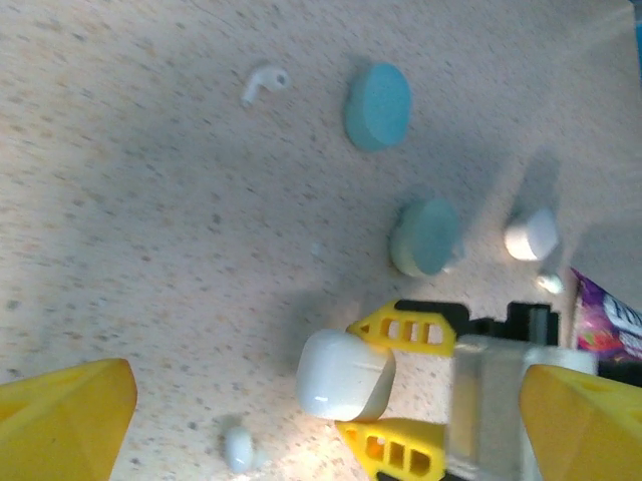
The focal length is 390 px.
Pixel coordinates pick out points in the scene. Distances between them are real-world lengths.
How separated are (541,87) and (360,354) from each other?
397mm

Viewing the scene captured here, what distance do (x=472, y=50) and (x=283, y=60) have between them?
21.6 cm

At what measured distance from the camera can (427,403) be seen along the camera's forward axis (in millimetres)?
284

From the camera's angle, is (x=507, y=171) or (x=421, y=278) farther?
(x=507, y=171)

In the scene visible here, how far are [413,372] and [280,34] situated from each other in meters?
0.245

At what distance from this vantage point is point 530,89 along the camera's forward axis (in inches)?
16.48

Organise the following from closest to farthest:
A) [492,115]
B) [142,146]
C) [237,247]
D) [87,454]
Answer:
[87,454] < [142,146] < [237,247] < [492,115]

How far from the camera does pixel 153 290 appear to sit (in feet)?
0.620

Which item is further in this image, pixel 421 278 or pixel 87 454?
pixel 421 278

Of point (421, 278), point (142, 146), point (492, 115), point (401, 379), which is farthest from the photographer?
point (492, 115)

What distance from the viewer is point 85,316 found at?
0.172 metres

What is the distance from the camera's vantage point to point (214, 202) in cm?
21.0

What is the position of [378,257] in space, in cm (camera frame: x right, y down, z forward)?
(4.0, 1.2, 27.2)

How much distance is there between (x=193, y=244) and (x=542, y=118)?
406 mm

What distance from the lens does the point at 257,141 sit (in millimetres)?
229

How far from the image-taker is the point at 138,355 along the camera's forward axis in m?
0.182

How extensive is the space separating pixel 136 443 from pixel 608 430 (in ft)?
0.607

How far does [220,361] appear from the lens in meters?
0.203

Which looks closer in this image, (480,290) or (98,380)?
(98,380)

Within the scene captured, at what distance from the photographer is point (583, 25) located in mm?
518

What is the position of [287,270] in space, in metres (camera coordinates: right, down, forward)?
(-0.020, 0.018, 0.231)

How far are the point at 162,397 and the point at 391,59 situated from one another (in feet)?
0.907

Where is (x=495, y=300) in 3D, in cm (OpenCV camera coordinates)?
(15.4, 5.3, 34.4)
